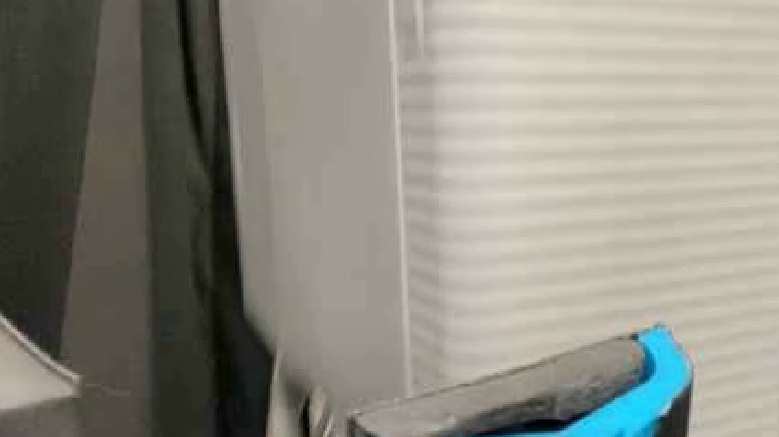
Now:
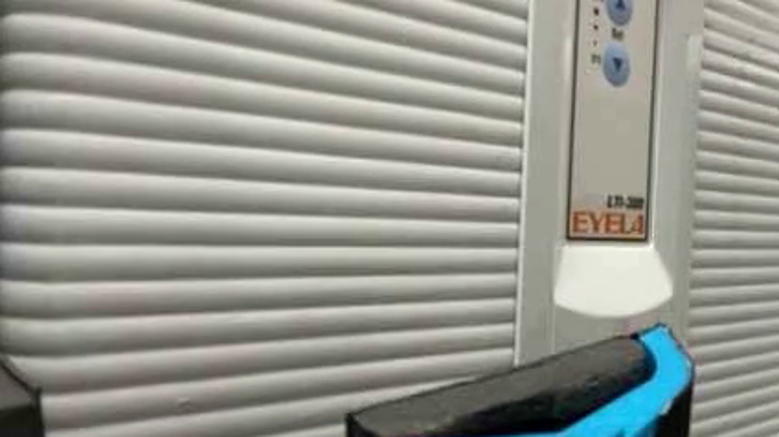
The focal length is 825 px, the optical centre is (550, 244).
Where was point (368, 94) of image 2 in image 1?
out of view
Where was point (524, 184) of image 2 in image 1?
out of view
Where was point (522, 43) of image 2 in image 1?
out of view
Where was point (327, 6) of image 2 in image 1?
out of view
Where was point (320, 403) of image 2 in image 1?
out of view
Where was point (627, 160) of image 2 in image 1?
out of view
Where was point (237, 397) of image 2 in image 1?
out of view
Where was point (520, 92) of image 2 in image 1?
out of view
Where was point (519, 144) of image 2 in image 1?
out of view
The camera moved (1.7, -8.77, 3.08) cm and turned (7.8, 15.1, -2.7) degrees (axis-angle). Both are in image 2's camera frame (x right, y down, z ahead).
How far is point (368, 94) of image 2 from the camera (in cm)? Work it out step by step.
In image 1: out of view, so can't triangulate
Depth ≈ 19.2 cm
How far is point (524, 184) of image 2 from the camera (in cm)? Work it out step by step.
In image 1: out of view, so can't triangulate
Depth ≈ 22.4 cm
